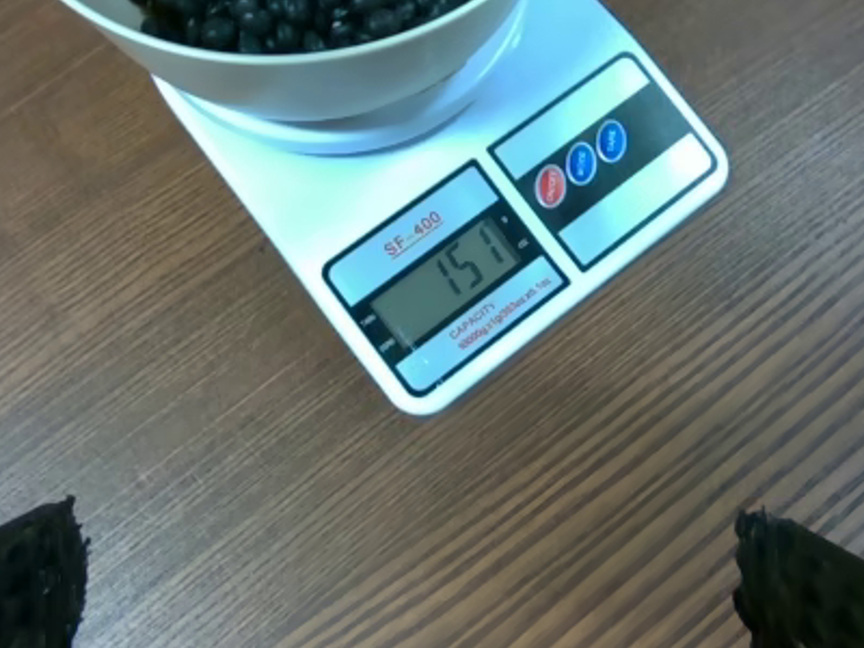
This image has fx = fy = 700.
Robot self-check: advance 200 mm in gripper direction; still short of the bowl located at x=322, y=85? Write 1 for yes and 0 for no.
0
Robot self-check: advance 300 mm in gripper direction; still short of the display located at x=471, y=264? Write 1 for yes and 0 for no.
0
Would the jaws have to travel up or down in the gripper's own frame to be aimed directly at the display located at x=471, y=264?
down
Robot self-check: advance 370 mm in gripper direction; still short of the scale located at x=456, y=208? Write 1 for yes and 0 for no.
0
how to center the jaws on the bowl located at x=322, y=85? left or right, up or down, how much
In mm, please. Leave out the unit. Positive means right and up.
-27, +42
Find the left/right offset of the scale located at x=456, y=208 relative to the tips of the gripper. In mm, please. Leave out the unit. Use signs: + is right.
+10
